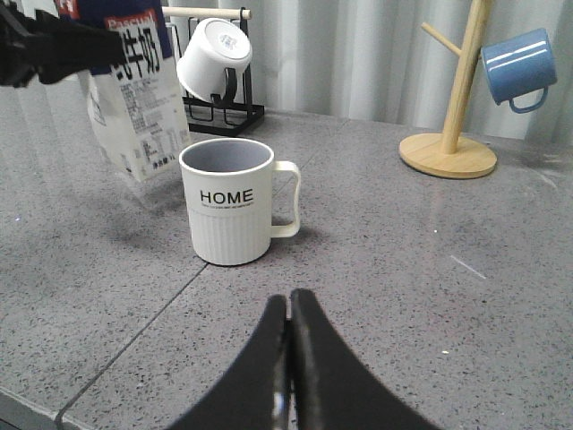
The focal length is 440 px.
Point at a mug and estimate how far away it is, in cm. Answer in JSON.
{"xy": [216, 175], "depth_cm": 35.3}
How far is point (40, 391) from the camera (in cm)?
28.9
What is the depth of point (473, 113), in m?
0.761
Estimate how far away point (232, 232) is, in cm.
38.4
